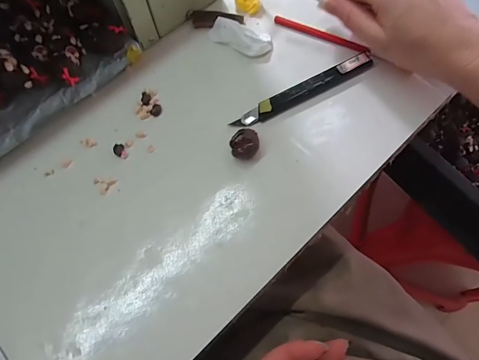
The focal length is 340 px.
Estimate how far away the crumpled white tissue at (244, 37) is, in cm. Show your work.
Edges: (213, 25), (272, 50)
Physical size parallel to the image plane ≈ 6.1 cm
Apparent size = sqrt((272 - 213)^2 + (50 - 25)^2) = 64 px
Depth = focal length * physical size / apparent size = 340 * 6.1 / 64 = 32.4 cm
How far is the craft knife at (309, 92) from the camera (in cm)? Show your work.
Edges: (231, 126), (371, 57)
Physical size parallel to the image plane ≈ 14.1 cm
Apparent size = sqrt((371 - 231)^2 + (126 - 57)^2) = 156 px
Depth = focal length * physical size / apparent size = 340 * 14.1 / 156 = 30.7 cm
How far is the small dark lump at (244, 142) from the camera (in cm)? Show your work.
Edges: (244, 128), (244, 160)
Physical size parallel to the image plane ≈ 2.7 cm
Apparent size = 160 - 128 = 32 px
Depth = focal length * physical size / apparent size = 340 * 2.7 / 32 = 28.7 cm
